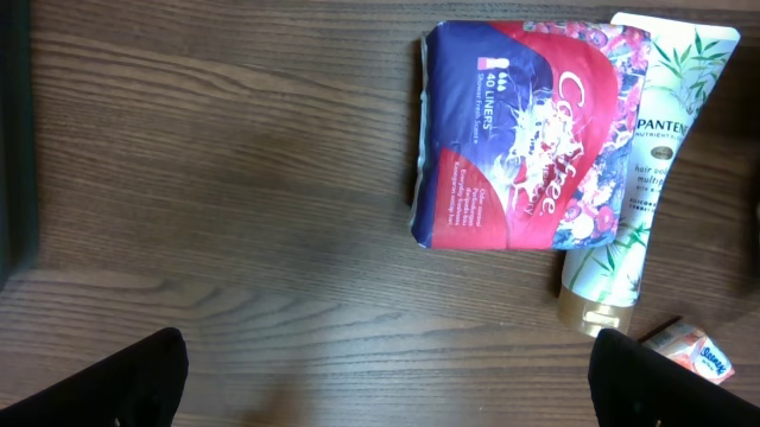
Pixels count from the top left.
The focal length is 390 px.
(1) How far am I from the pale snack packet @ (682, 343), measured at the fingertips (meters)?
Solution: 0.322
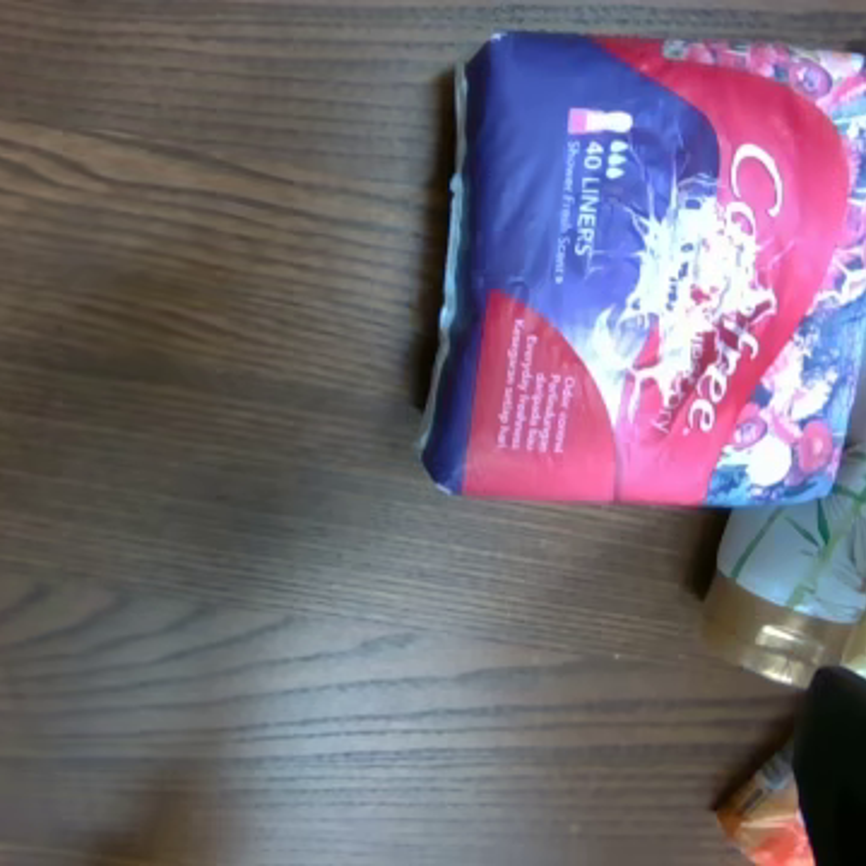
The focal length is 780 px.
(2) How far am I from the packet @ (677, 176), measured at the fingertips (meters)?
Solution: 0.174
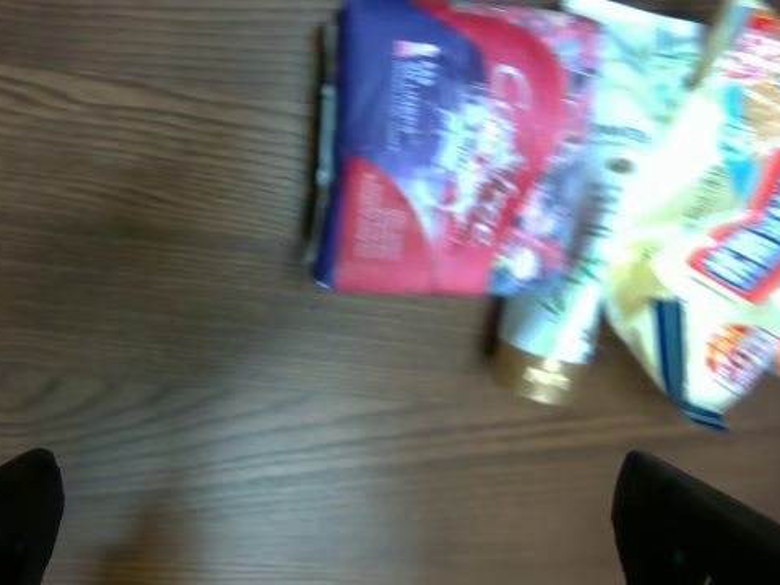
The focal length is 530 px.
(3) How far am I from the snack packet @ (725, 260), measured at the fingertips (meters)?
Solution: 0.305
